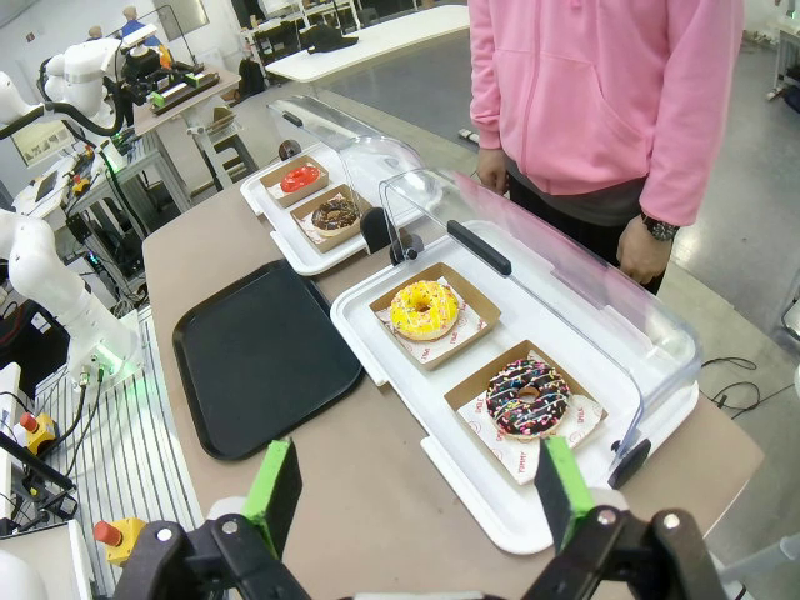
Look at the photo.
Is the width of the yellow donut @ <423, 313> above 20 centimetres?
Nope
